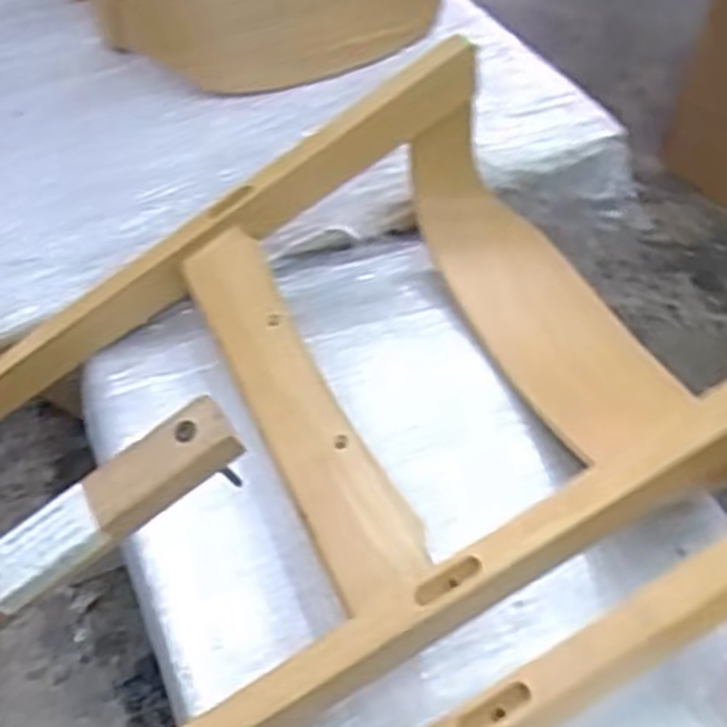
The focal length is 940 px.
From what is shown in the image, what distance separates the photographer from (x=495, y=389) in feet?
3.09

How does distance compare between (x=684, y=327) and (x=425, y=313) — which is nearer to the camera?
(x=425, y=313)

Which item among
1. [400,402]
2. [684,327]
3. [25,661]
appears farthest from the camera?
[684,327]

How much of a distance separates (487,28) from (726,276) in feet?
3.18

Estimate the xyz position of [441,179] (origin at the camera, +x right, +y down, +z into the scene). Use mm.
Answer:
(90, -214, 1084)

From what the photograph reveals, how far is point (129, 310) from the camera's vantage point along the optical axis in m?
0.99

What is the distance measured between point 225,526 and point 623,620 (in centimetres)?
37.9

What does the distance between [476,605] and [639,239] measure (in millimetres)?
1540

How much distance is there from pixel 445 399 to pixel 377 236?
265 millimetres

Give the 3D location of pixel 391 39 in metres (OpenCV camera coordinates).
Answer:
(0.039, -0.458, 1.317)

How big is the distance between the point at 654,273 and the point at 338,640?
1.55 meters

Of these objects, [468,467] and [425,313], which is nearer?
[468,467]

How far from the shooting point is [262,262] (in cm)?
95.4

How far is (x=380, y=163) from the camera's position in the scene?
3.377 ft

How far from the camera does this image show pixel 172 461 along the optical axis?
516 mm

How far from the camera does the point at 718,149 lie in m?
2.09

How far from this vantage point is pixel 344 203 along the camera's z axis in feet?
3.52

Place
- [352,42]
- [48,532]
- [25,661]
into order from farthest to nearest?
[25,661], [352,42], [48,532]

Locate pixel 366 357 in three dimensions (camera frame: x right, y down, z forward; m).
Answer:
(0.003, -0.007, 0.987)

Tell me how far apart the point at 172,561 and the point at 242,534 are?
68mm

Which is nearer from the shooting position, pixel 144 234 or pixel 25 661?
pixel 144 234

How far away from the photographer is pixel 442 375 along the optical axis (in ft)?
3.12

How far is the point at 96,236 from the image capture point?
107.0 cm
